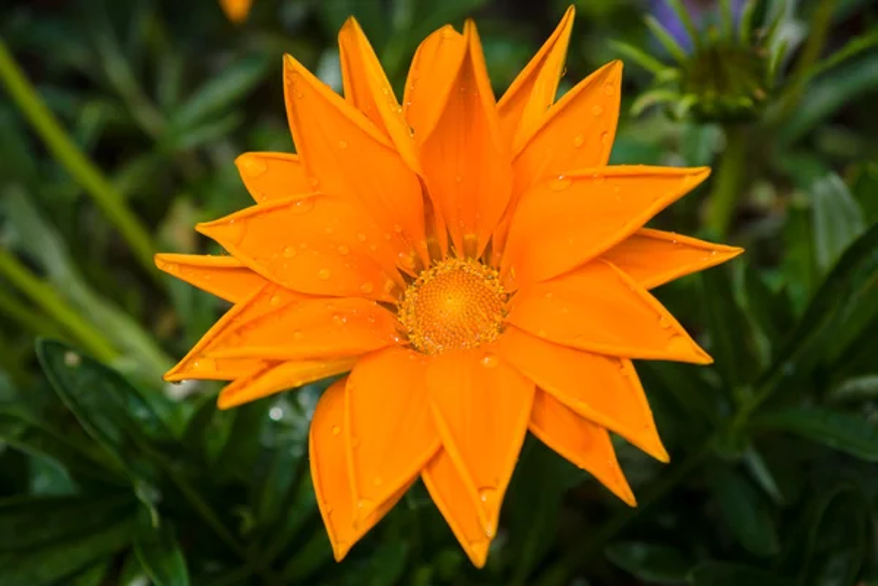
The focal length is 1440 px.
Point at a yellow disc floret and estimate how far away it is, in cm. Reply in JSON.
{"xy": [452, 306], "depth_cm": 21.9}
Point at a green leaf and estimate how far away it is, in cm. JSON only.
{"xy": [103, 403], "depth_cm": 24.0}
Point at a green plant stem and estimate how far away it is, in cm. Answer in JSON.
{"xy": [728, 182], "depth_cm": 26.2}
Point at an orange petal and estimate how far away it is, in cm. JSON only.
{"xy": [468, 156], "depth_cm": 20.8}
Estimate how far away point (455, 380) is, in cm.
19.9
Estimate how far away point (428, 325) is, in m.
0.219
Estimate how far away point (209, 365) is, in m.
0.198
